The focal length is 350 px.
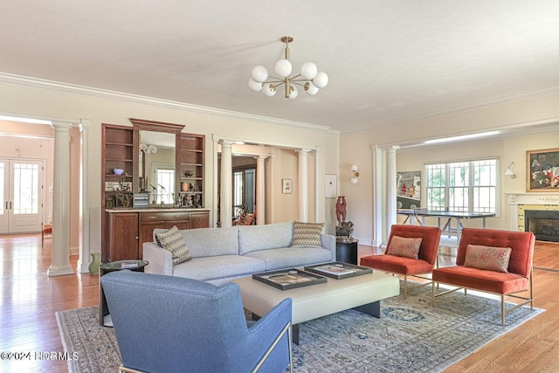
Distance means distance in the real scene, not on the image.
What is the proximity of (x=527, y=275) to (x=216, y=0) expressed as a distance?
12.9 feet

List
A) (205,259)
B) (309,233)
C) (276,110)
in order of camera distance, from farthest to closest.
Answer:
(276,110) → (309,233) → (205,259)

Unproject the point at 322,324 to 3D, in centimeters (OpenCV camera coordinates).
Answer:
(39, 125, 316)

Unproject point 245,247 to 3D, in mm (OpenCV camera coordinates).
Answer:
(-434, 788, 4480)

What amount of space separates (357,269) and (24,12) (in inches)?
151

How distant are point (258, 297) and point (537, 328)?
255cm

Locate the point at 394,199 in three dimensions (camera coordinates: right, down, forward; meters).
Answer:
(2.61, 0.30, 7.89)

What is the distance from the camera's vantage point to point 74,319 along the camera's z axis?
3.26m

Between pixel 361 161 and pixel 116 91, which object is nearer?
pixel 116 91

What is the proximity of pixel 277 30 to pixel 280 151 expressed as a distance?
6088mm

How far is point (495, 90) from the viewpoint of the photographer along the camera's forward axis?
519cm

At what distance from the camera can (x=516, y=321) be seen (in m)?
3.28

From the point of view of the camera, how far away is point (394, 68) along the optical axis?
4.32 m

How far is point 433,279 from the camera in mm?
3686

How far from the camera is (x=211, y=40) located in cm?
357

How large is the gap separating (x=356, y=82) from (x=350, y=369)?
3741mm

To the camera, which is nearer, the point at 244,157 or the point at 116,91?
the point at 116,91

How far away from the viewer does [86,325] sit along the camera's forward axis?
3.10 meters

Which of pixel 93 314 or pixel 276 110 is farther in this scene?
pixel 276 110

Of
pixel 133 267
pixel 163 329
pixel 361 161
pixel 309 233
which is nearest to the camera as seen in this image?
pixel 163 329

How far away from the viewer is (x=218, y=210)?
7504 millimetres

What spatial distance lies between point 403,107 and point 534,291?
3.45m

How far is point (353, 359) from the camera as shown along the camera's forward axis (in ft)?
8.23
